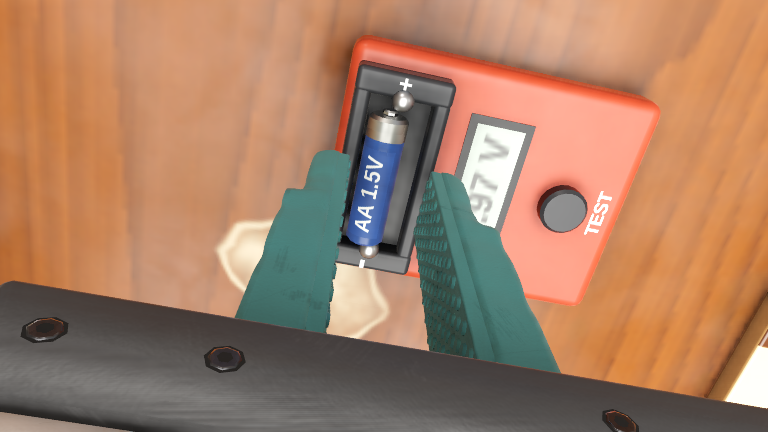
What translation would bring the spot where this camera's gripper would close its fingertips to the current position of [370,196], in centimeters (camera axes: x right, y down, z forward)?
(-0.4, 0.0, 1.1)

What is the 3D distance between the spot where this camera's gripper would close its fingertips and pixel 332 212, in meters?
0.050

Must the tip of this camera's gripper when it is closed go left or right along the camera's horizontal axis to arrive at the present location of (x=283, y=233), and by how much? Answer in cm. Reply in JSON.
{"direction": "left", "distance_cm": 2.1}

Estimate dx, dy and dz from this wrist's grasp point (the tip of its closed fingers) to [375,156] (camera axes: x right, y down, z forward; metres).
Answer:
(-0.003, -0.014, 0.006)

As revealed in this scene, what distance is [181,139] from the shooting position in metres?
0.224

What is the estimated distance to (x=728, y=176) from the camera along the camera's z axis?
23.1 cm

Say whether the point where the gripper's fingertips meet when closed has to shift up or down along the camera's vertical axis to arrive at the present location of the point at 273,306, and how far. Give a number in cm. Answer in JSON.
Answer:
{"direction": "down", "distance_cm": 2.2}

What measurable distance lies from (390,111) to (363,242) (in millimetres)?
48

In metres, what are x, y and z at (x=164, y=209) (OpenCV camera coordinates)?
(-0.093, -0.003, 0.237)

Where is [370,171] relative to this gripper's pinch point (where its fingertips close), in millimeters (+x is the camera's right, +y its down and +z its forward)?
(-4, -9, 8)

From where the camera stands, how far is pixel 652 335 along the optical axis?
264mm

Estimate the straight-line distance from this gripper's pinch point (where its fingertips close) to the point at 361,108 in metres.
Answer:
0.031

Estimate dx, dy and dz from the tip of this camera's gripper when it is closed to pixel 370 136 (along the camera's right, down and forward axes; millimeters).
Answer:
(-4, -20, 6)

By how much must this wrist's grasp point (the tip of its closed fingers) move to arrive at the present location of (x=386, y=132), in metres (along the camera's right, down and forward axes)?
(0.001, -0.021, 0.002)

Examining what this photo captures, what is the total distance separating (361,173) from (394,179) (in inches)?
0.47

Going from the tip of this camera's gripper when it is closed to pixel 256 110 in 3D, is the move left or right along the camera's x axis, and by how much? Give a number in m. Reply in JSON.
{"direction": "left", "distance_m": 0.050}

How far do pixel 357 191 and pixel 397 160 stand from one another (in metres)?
0.018

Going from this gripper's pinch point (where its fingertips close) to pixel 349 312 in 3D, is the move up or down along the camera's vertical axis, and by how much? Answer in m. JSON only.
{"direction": "down", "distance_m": 0.051}

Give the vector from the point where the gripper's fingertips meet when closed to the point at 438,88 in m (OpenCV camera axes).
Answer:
(0.019, -0.036, 0.003)

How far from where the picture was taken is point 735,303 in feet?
0.844
